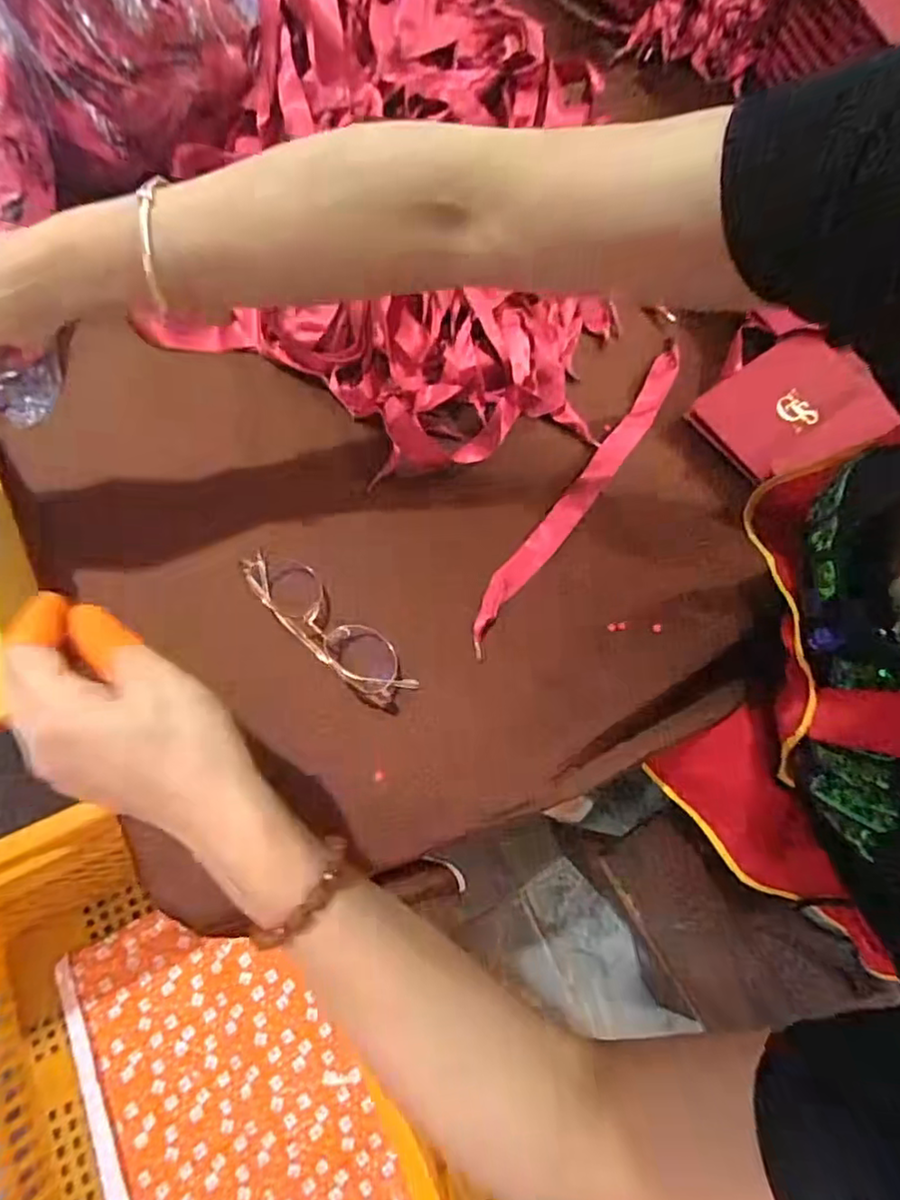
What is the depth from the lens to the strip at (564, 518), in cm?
43.7
